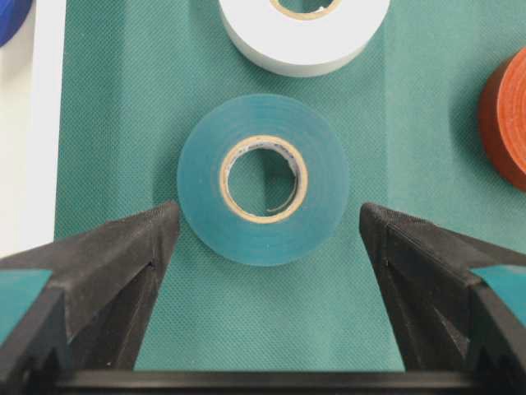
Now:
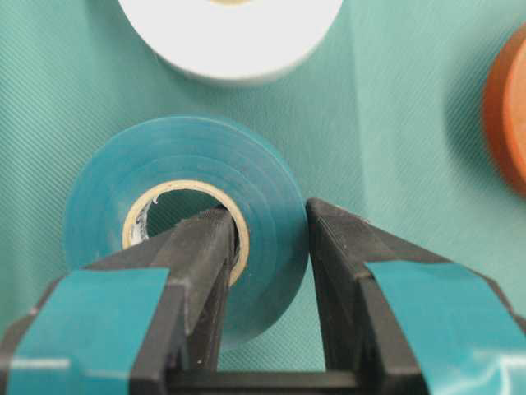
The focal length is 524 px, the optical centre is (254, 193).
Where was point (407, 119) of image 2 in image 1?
[422, 114]
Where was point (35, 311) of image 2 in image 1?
moved
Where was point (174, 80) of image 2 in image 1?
[250, 69]
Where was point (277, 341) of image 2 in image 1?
[311, 276]
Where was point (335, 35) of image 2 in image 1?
[372, 48]
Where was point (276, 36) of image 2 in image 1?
[332, 40]
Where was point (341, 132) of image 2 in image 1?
[372, 120]
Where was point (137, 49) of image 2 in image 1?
[225, 45]
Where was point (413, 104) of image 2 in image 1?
[427, 103]
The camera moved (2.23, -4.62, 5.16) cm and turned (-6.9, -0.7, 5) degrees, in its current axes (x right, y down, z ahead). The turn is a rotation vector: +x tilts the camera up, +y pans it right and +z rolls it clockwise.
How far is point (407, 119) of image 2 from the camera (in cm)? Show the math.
Same point in image 1: (422, 114)
Lens distortion: small
With the camera's turn undone = (422, 114) rotated by (6.9, 0.7, -5) degrees = (423, 32)
Parallax in y = 32 - 119 = -87 px
Pixels from centre = 32 - 193 = -161 px
Depth = (focal length × move down - pixels from centre × move ahead) / parallax = (524 × (-4.62) - (-161) × 5.16) / (-87) = (-2420.88 - (-830.76)) / (-87) = -1590.12 / (-87) = 18.3 cm
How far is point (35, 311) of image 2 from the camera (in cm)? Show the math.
Same point in image 1: it moved, so can't triangulate
Depth by eye ≈ 8.8 cm
